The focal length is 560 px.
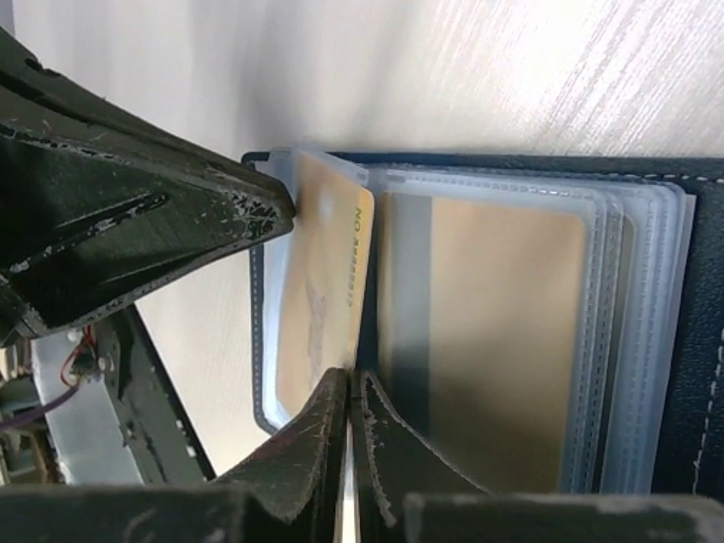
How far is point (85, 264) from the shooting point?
168 mm

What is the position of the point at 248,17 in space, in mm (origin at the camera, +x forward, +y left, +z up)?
(190, 37, 84)

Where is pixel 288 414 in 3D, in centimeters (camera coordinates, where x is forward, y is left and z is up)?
(18.9, 2.5, -4.9)

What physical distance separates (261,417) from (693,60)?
179 mm

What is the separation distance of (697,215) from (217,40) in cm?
18.0

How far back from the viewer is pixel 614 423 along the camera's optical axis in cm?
9.7

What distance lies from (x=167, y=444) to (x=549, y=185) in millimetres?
324

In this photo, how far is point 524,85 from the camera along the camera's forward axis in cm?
11.0

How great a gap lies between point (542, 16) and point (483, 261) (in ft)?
0.152

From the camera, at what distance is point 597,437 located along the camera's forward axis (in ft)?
0.327

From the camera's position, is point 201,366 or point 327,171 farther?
point 201,366

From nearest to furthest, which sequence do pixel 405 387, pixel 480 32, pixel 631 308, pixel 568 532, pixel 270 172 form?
pixel 568 532, pixel 631 308, pixel 480 32, pixel 405 387, pixel 270 172

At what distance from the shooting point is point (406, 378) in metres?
0.138

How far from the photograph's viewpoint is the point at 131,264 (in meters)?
0.170

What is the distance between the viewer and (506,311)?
0.110 metres

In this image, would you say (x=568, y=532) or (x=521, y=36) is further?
(x=521, y=36)

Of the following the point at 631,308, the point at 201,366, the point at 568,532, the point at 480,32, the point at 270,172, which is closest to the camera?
the point at 568,532

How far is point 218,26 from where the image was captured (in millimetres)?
208

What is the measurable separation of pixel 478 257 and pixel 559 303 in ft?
0.066

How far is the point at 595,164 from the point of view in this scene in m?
0.099

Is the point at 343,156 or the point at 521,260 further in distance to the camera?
the point at 343,156

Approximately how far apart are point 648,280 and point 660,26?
4.0 centimetres

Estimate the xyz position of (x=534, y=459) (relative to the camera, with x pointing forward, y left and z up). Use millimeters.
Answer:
(109, -34, -37)
